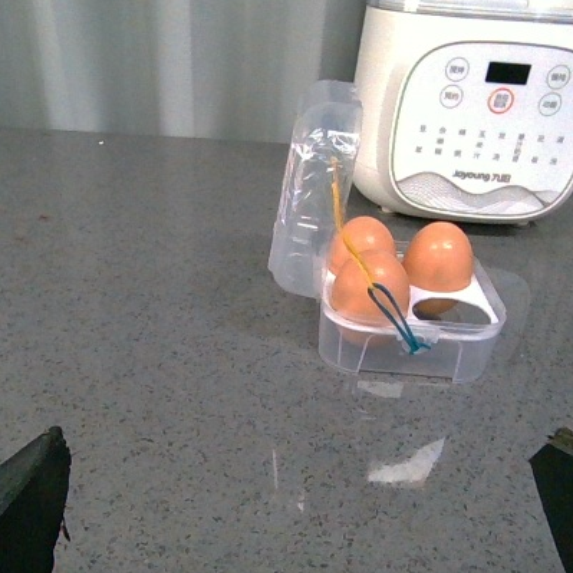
left or right of the jaws: the white kitchen appliance @ (486, 69) -> right
wrist cam says up or down from the gripper's centerline for the white kitchen appliance @ (486, 69)? -> up
